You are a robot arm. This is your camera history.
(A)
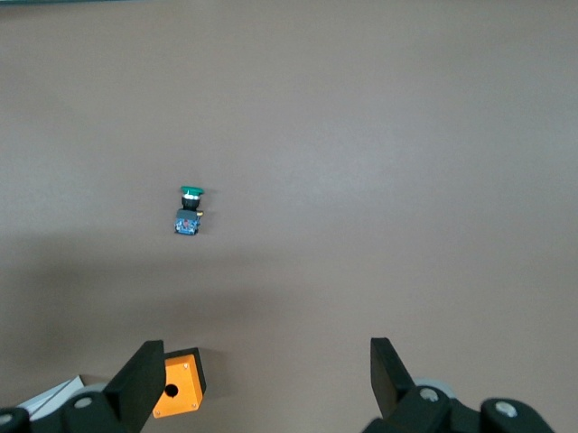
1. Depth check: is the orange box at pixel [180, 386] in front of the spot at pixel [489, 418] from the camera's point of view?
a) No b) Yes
a
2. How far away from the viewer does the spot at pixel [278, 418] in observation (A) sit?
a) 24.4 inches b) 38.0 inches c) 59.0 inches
a
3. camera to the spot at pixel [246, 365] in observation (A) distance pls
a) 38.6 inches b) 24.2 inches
b
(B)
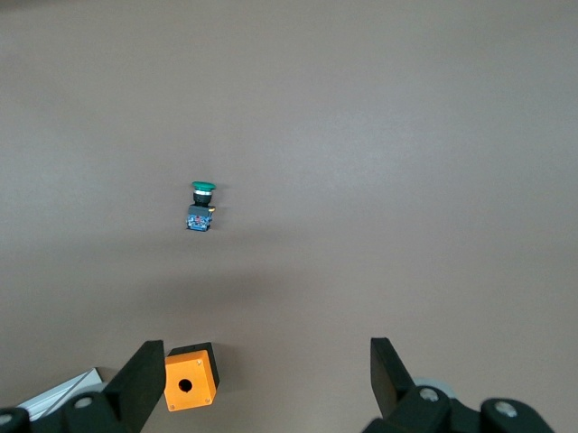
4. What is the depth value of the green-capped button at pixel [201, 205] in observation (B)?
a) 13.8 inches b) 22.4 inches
b
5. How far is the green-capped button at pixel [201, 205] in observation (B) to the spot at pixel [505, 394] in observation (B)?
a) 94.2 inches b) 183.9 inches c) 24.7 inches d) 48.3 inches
c
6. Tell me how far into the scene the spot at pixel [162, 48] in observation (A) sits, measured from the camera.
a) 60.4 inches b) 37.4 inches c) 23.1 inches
c
